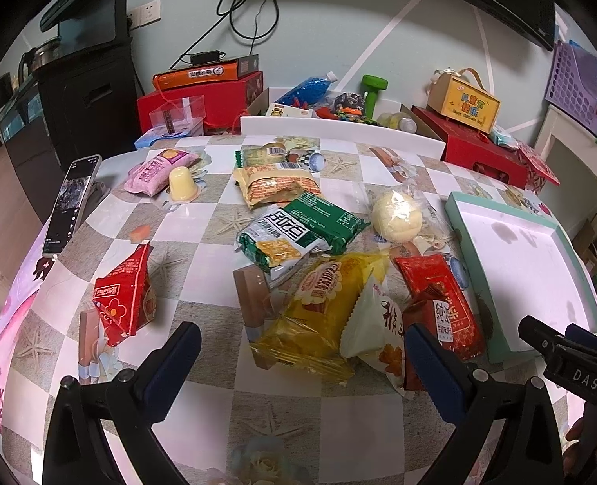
For this image, determine the depth of the surface at (279, 363). Measure in cm. Number only. -> 15.7
Distance between the surface at (292, 265) and the surface at (260, 295) please
Measure in cm. Number only. -> 3.7
Please compare the surface at (176, 186) and the surface at (312, 459) and say which is nearer to the camera. -> surface at (312, 459)
distance camera the surface at (260, 295)
Measure in cm. Number only. -> 19.4
